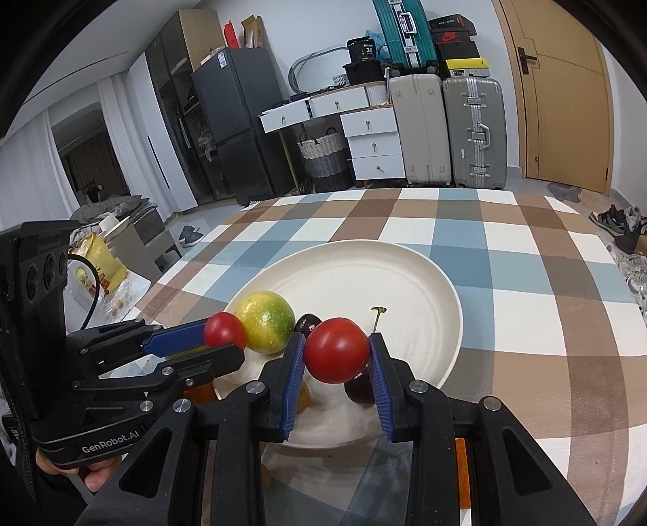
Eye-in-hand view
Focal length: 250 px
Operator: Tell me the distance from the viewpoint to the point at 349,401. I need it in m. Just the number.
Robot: 0.147
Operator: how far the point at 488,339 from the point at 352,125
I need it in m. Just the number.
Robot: 1.563
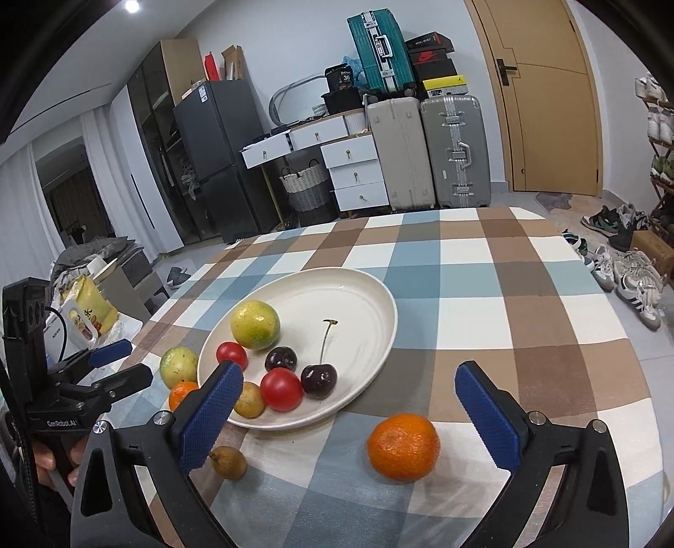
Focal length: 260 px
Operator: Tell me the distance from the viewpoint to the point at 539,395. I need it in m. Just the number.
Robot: 0.133
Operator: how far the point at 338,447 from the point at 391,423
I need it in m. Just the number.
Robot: 0.049
